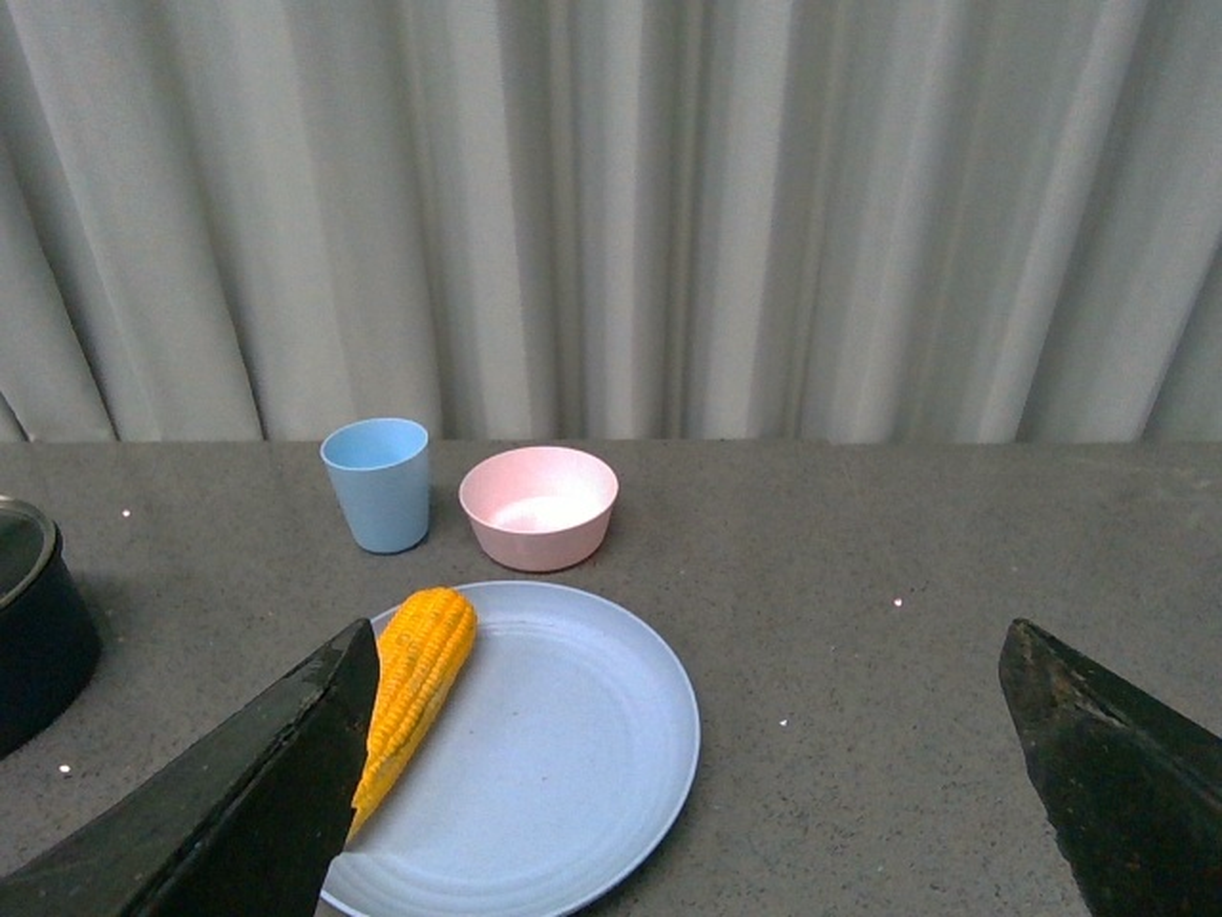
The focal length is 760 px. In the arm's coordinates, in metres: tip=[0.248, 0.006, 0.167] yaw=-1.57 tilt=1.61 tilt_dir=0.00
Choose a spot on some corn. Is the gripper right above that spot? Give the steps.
Corn: pixel (417, 688)
Where the gripper would land: below the picture
Gap right in the picture: about -0.116 m
Gap up in the picture: about 0.226 m
Picture right, in the arm's axes = (cos(yaw), sin(yaw)) = (cos(-1.57), sin(-1.57)) = (0.001, -1.000)
Picture up, in the arm's axes = (-sin(yaw), cos(yaw)) = (1.000, 0.001)
Move = gap right * picture right + gap up * picture up = -0.116 * (0.001, -1.000) + 0.226 * (1.000, 0.001) = (0.226, 0.116) m
Goal = tip + move = (0.248, 0.006) + (0.226, 0.116) = (0.474, 0.122) m
Length of the move = sqrt(0.226^2 + 0.116^2) = 0.254 m
Lined up (within 0.02 m)? 0.254 >= 0.02, so no
